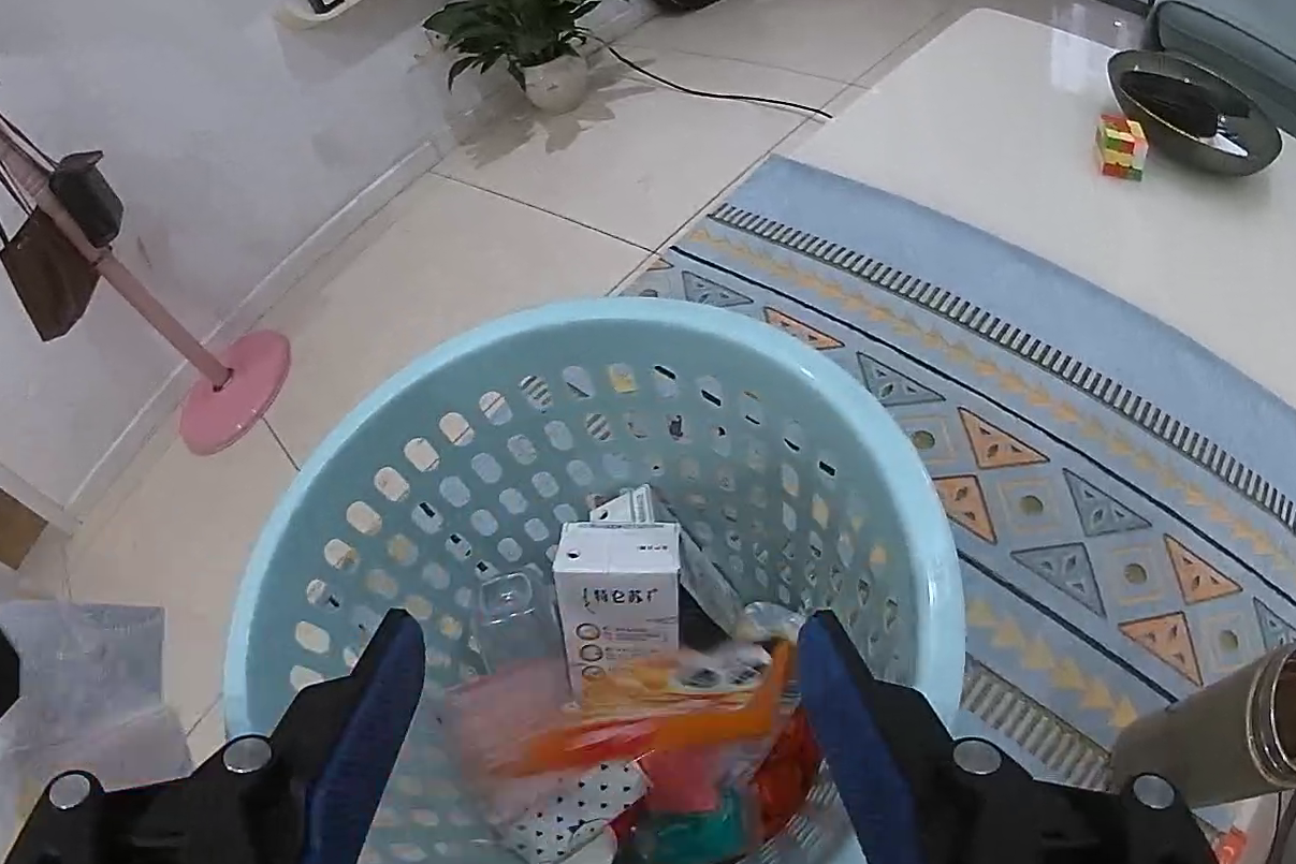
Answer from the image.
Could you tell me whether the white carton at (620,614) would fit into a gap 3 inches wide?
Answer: Yes.
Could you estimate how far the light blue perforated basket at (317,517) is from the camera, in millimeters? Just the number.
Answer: 264
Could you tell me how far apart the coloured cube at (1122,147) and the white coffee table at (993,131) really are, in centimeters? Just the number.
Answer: 16.3
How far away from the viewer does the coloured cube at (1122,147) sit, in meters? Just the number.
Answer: 0.505
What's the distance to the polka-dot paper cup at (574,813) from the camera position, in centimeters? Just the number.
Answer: 28.4
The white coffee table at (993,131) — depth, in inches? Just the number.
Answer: 24.1
